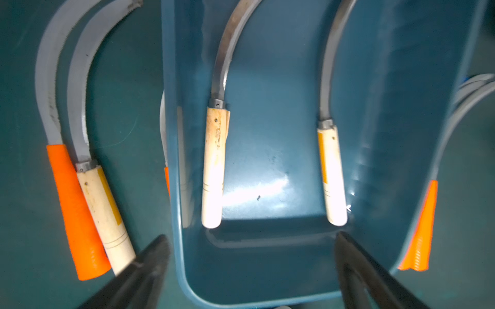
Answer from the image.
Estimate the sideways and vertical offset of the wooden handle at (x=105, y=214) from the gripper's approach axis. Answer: Shift 14.9 cm to the left and 5.1 cm down.
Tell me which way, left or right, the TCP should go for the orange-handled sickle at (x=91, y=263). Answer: My answer: left.
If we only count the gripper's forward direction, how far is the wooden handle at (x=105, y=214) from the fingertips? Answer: It's 7.4 cm.
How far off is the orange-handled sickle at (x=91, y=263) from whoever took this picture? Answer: Roughly 19.4 cm.
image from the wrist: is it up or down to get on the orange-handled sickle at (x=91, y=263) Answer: Go down.
